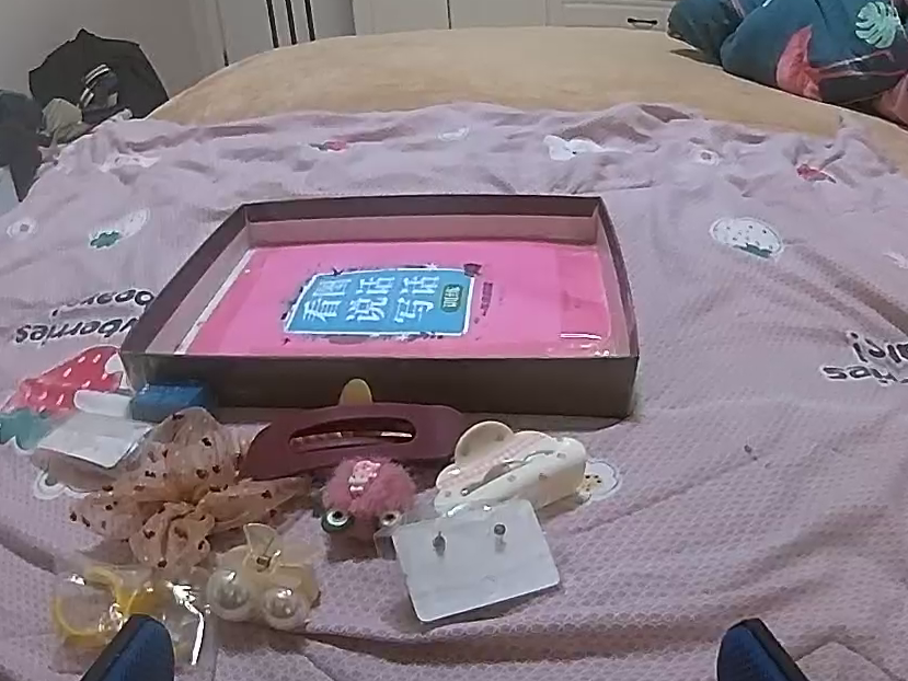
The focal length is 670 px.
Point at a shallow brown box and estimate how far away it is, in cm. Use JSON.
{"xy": [595, 383], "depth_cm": 34.8}
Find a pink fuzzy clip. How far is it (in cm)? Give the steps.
Pixel: (370, 496)
Opposite edges: (322, 494), (412, 503)
Size in pixels = sqrt((412 - 322)^2 + (503 - 494)^2) = 90 px
Physical size: about 4.0 cm
Distance from the camera = focal length * physical size / size in pixels = 670 * 4.0 / 90 = 29.8 cm
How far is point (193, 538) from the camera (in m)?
0.282
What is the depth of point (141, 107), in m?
2.010
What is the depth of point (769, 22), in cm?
100.5
